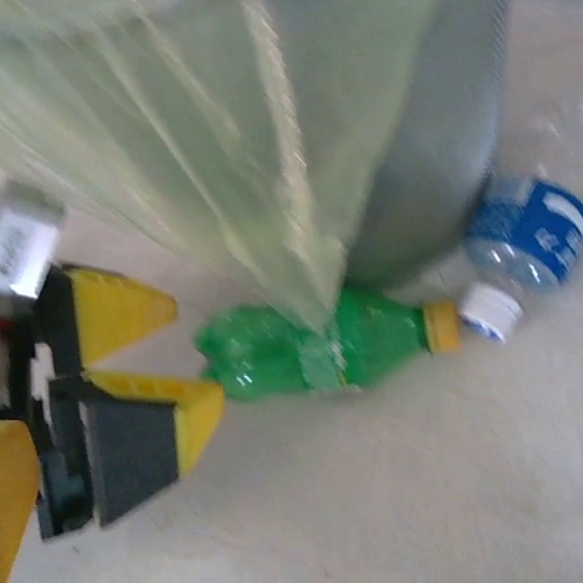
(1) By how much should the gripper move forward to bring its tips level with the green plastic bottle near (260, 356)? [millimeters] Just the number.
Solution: 207
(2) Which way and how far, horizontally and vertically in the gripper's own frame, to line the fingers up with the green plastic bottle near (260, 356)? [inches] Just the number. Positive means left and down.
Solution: +1.3, +5.7
